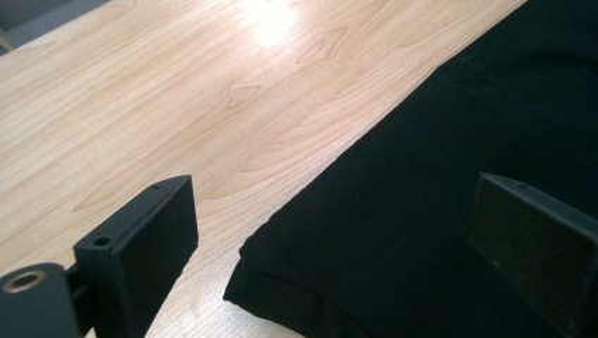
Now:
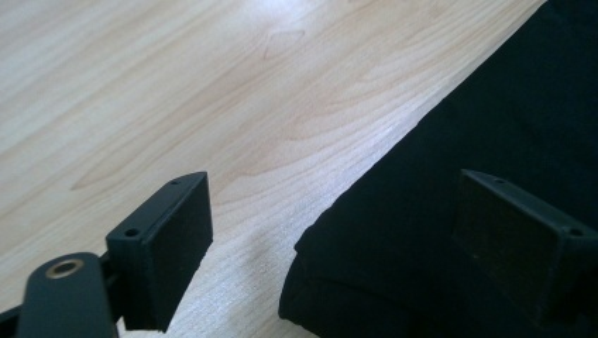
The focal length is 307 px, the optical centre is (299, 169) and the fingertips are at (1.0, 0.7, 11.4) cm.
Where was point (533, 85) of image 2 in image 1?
[422, 130]
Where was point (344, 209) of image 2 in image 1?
[279, 222]
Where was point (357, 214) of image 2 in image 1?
[286, 227]
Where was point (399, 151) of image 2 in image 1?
[321, 180]
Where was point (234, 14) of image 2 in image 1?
[206, 72]
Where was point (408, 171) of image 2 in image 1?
[326, 194]
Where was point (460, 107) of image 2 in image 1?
[366, 147]
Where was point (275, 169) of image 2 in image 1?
[231, 194]
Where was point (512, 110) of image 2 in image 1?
[405, 149]
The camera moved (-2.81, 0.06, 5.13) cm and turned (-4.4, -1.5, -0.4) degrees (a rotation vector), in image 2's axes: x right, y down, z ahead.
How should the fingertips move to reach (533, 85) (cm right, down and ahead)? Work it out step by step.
Same point in image 1: (422, 130)
Lens distortion: small
Corrected for the turn = (422, 130) rotated by (4.4, 1.5, 0.4) degrees = (433, 106)
Shift in x = 433 - 533 = -100 px
Pixels from centre = 433 - 299 = 134 px
Depth = (focal length * move right - pixels from centre * move ahead) / shift = (307 * (-2.81) - 134 * 5.13) / (-100) = (-862.67 - 687.42) / (-100) = -1550.09 / (-100) = 15.5 cm
Right of the camera: about 12.0 cm
Down from the camera: about -4.3 cm
Offset = (right, down, depth) - fingertips = (12.0, -4.3, 15.5) - (1.0, 0.7, 11.4) = (11.0, -5.0, 4.1) cm
Between the fingers? no
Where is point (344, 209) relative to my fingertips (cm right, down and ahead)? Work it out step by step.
Same point in image 1: (279, 222)
Lens distortion: small
Corrected for the turn = (279, 222) rotated by (4.4, 1.5, 0.4) degrees = (287, 198)
Shift in x = 287 - 344 = -57 px
Pixels from centre = 287 - 299 = -12 px
Depth = (focal length * move right - pixels from centre * move ahead) / shift = (307 * (-2.81) - (-12) * 5.13) / (-57) = (-862.67 - (-61.56)) / (-57) = -801.11 / (-57) = 14.1 cm
Right of the camera = (x - centre x) * depth / focal length = (344 - 299) * 14.1 / 307 = 2.1 cm
Down from the camera = (y - centre y) * depth / focal length = (209 - 169) * 14.1 / 307 = 1.8 cm
Offset = (right, down, depth) - fingertips = (2.1, 1.8, 14.1) - (1.0, 0.7, 11.4) = (1.1, 1.1, 2.7) cm
Between the fingers? no
